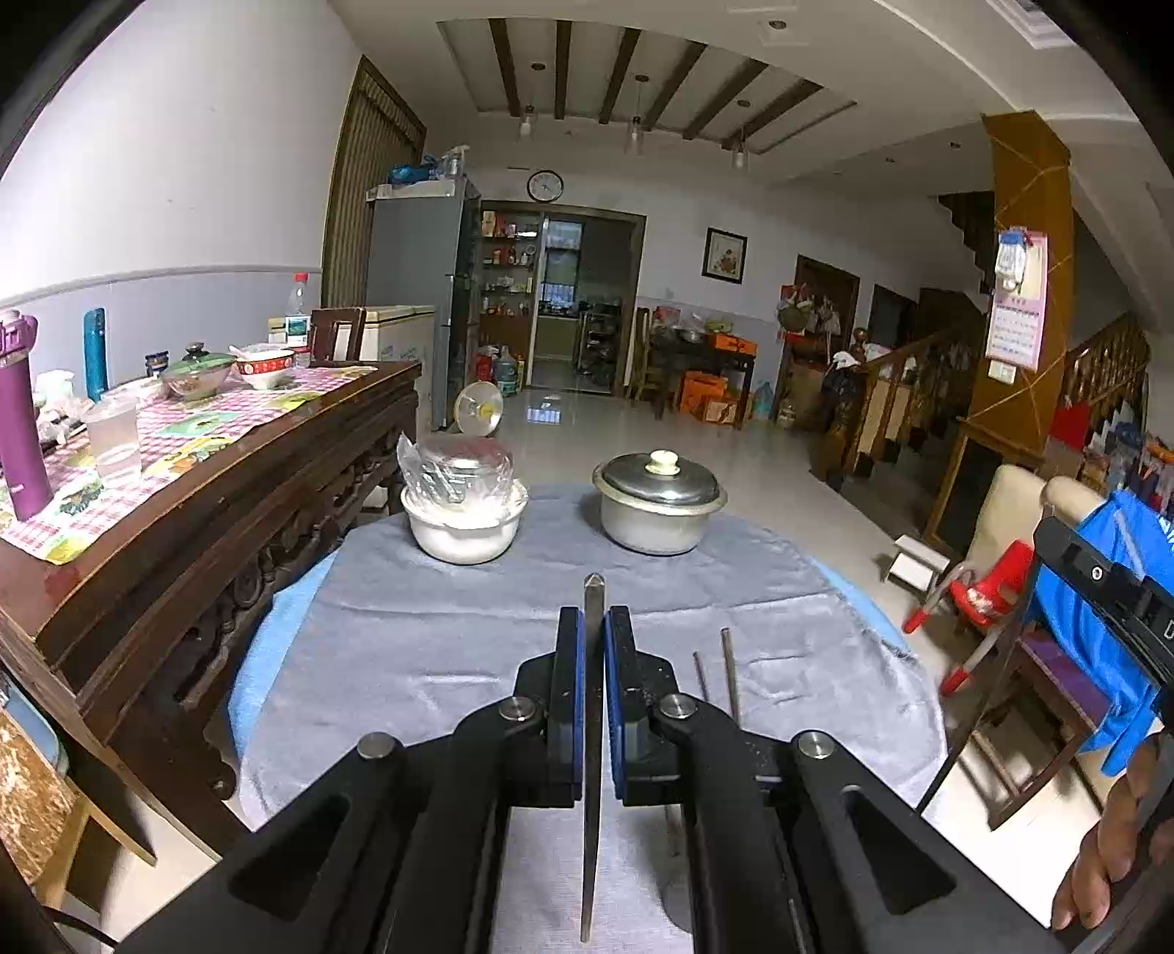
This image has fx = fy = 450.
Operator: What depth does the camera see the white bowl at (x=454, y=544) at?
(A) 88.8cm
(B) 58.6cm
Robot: B
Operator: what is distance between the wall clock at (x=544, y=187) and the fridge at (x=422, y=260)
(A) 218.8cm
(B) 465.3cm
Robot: A
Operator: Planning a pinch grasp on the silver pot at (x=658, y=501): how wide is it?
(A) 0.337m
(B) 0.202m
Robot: B
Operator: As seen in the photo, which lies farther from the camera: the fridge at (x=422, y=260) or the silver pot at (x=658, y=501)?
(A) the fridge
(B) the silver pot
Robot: A
